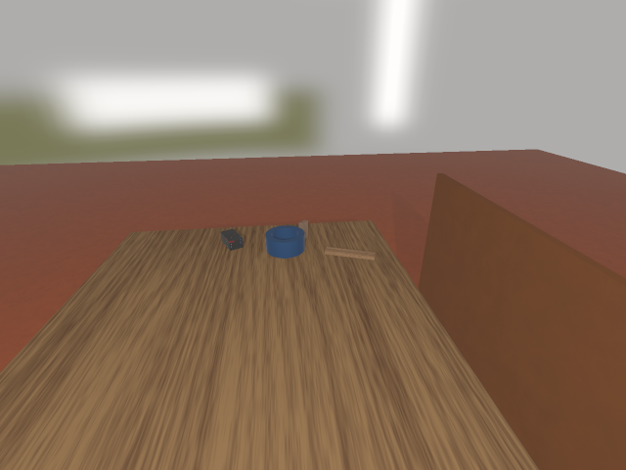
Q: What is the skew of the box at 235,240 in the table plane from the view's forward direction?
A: 32 deg
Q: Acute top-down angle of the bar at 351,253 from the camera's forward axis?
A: 75 deg
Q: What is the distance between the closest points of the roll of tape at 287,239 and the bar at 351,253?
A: 6.0 centimeters
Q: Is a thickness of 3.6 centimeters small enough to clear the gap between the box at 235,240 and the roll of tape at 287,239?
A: yes
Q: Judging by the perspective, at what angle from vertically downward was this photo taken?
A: 64 deg
